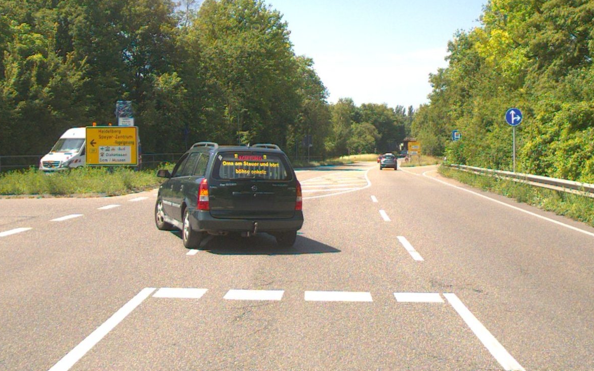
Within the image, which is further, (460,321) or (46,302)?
(46,302)

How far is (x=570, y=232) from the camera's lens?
48.5 feet

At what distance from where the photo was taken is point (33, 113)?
148 feet

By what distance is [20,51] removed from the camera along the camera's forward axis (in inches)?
1824

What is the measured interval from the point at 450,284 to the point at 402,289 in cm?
69

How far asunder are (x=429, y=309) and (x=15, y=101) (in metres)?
43.0

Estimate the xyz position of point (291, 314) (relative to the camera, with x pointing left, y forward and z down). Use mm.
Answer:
(49, 7652, 1138)

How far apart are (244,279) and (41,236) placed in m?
5.44

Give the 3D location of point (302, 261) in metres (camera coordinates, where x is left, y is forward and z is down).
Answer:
(-0.08, 10.84, 0.95)

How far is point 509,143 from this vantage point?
35.0 meters

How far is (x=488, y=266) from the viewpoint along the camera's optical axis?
416 inches

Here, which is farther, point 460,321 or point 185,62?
point 185,62

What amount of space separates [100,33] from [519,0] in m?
27.7

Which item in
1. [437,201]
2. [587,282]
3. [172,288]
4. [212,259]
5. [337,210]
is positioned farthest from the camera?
[437,201]

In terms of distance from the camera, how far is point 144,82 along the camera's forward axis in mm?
59264

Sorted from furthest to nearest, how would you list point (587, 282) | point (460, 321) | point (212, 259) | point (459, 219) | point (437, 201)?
point (437, 201) > point (459, 219) > point (212, 259) > point (587, 282) > point (460, 321)

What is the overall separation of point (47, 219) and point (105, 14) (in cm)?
3988

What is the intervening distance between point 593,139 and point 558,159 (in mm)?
1875

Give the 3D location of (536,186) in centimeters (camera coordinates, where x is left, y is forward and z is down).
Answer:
(-684, 2325, 2)

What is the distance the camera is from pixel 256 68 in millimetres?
76402

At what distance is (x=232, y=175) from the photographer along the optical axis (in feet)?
37.8

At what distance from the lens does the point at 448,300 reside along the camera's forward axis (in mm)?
8257

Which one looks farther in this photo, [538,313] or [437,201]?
[437,201]
